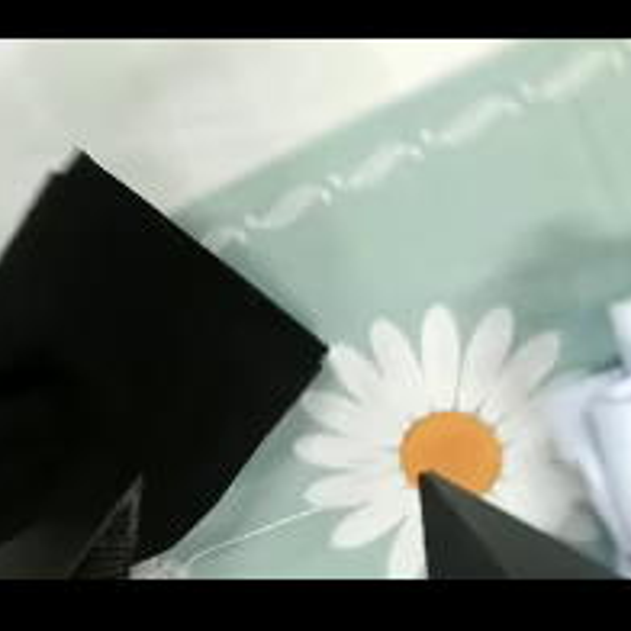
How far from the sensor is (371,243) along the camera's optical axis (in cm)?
29.2

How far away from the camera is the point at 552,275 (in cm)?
28.6

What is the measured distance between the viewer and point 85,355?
303 millimetres

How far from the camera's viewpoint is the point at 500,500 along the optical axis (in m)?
0.303

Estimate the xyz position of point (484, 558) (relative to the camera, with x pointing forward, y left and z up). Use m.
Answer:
(0.151, -0.035, -0.050)

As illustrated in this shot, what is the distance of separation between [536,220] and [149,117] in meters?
0.155

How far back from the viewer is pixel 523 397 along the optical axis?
29.4cm

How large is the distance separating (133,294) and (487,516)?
185mm

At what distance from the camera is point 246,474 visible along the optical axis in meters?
0.314

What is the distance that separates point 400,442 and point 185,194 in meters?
0.134

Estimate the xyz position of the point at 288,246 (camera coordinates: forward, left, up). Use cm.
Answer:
(29.7, 1.1, 2.8)

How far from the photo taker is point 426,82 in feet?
0.921

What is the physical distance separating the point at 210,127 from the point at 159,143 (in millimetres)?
22

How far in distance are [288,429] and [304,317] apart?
0.048m

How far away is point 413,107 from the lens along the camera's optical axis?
283 millimetres

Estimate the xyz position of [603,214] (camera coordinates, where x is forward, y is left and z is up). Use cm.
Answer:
(28.0, -10.6, 3.7)

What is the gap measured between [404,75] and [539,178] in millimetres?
63

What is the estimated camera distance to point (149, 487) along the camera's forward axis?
1.051 ft
